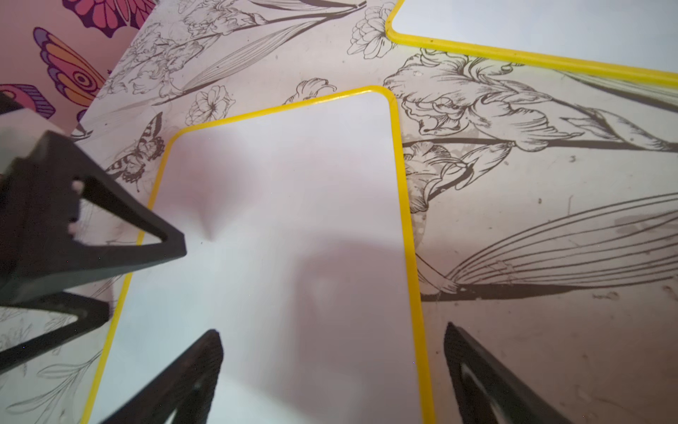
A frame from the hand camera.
Depth estimate for the spot at (158, 101), please.
a. 27 cm
b. 48 cm
Answer:
a. 27 cm
Depth estimate for the spot at (480, 42), please.
a. 18 cm
b. 32 cm
Answer:
a. 18 cm
Depth estimate for the spot at (379, 231), please.
a. 15 cm
b. 9 cm
Answer:
a. 15 cm
Depth estimate for the spot at (515, 235), please.
a. 7 cm
b. 23 cm
c. 40 cm
d. 13 cm
Answer:
d. 13 cm
Depth estimate for the spot at (296, 157), please.
a. 85 cm
b. 9 cm
c. 40 cm
d. 18 cm
Answer:
d. 18 cm
Depth estimate for the spot at (176, 68), please.
a. 28 cm
b. 61 cm
Answer:
a. 28 cm
At what distance from the camera does the spot at (479, 69) appear?
a. 17 cm
b. 8 cm
c. 35 cm
Answer:
a. 17 cm
